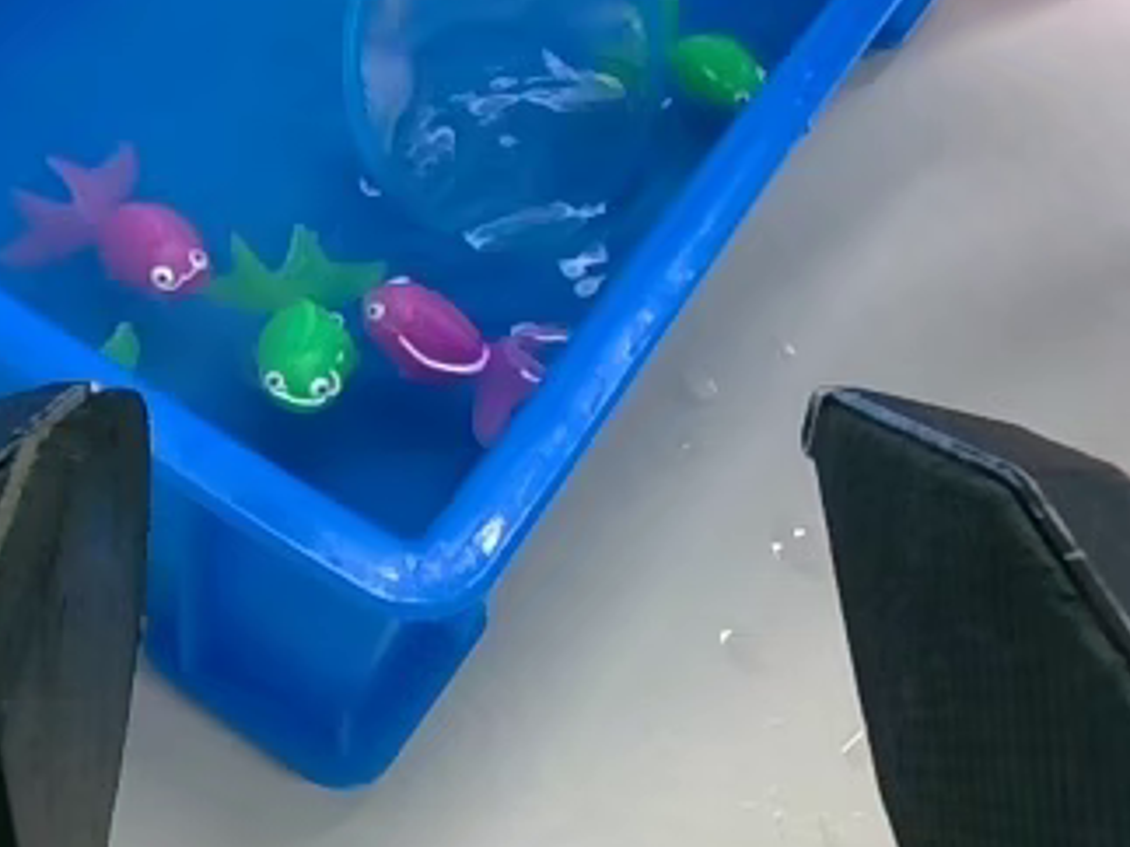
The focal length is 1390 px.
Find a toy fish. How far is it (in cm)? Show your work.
Position in the image: (302, 341)
Endpoints: (279, 404), (326, 311)
Apparent size = √((326 − 279)² + (404 − 311)²) = 104 px
True size ≈ 1.9 cm
Depth = focal length × true size ÷ apparent size = 1390 × 1.9 ÷ 104 = 25.4 cm
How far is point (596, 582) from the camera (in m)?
0.262
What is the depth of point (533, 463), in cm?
18.3
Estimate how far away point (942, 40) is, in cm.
36.9
